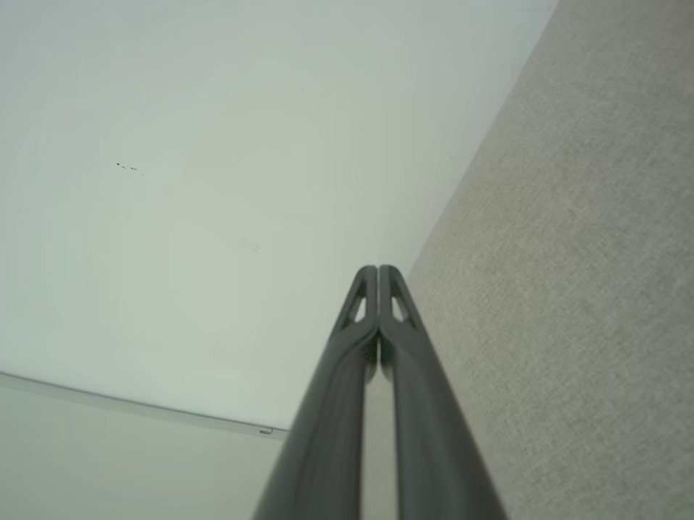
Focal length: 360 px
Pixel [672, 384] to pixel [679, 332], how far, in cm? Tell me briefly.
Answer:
Roughly 2.2cm in a straight line.
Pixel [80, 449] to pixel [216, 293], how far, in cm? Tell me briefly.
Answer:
Roughly 56.3cm in a straight line.
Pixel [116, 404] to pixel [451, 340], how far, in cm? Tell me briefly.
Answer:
Roughly 113.2cm in a straight line.
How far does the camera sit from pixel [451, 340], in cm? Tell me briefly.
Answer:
The camera is 30.5cm from pixel [451, 340].
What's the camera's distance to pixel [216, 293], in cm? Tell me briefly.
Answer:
Around 80.7cm.
